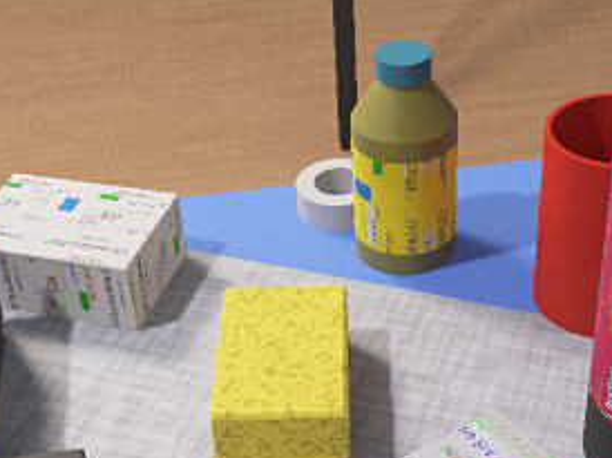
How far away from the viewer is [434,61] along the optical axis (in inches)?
97.46

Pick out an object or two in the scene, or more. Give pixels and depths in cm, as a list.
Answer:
- sponge (282, 380): 57.9 cm

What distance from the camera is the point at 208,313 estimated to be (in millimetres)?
685

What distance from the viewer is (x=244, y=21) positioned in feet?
8.841

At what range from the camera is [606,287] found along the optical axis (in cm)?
51.9

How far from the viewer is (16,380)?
646mm
